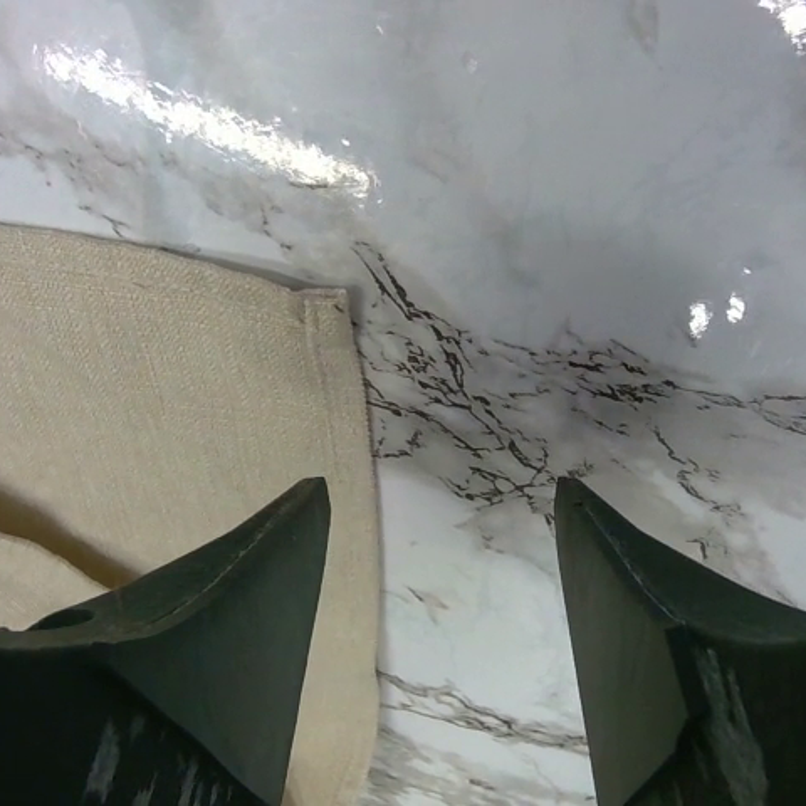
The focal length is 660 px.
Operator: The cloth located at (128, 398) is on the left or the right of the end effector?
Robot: left
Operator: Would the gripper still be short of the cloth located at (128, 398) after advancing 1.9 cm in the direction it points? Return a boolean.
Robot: true
